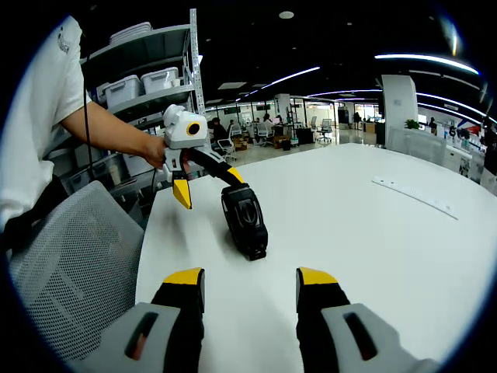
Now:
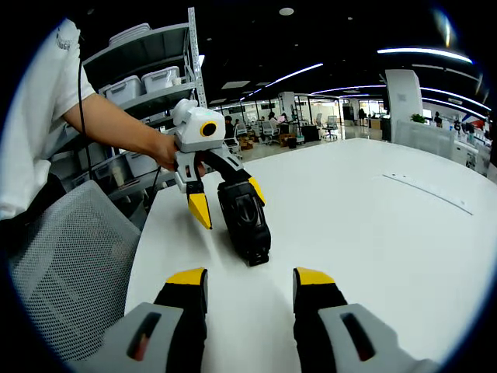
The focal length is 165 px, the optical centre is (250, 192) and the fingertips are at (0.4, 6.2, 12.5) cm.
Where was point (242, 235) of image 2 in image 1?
[244, 234]
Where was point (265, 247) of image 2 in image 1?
[263, 244]
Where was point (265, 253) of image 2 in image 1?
[263, 249]
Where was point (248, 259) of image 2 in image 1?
[248, 255]
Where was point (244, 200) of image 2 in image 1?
[246, 204]
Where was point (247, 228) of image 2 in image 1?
[248, 228]
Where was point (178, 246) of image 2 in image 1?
[182, 245]
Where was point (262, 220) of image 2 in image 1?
[260, 220]
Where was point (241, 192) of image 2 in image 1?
[243, 196]
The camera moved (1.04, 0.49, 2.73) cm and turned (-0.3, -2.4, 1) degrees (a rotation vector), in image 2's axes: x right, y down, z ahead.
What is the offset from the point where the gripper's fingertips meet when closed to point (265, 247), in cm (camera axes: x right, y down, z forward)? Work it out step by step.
Match in image 1: (263, 244)
Lens distortion: small
With the camera's turn undone = (263, 244) rotated by (0.3, 2.4, -1) degrees = (271, 243)
Parallax in x = 271 - 265 = 6 px, too small to triangulate
Depth ≈ 18.4 cm
Right of the camera ≈ 1.7 cm
Down from the camera ≈ 6.4 cm
Offset = (right, down, depth) - fingertips = (1.7, 6.4, 18.4) - (0.4, 6.2, 12.5) = (1.3, 0.2, 5.9) cm
Between the fingers? no
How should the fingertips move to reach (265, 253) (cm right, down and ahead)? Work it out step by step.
Match in image 1: (263, 249)
Lens distortion: small
With the camera's turn undone = (263, 249) rotated by (0.3, 2.4, -1) degrees = (271, 248)
Parallax in x = 271 - 265 = 6 px, too small to triangulate
Depth ≈ 18.1 cm
Right of the camera ≈ 1.7 cm
Down from the camera ≈ 7.1 cm
Offset = (right, down, depth) - fingertips = (1.7, 7.1, 18.1) - (0.4, 6.2, 12.5) = (1.3, 0.9, 5.6) cm
Between the fingers? no
